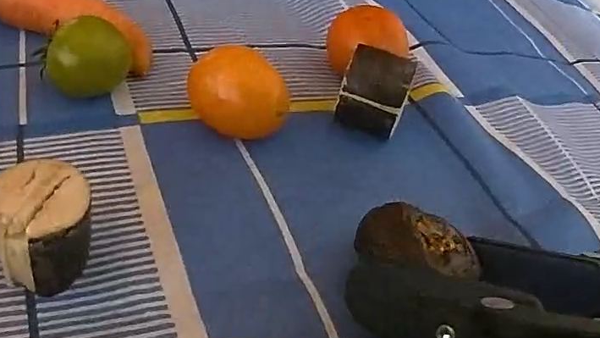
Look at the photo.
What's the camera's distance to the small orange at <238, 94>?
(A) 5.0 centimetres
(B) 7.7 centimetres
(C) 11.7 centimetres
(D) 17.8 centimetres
D
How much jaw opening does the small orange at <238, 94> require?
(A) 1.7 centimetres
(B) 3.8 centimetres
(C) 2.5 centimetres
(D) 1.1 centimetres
B
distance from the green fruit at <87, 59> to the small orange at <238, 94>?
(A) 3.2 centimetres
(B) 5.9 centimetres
B
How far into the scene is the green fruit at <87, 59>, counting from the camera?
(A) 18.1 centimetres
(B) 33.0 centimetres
A
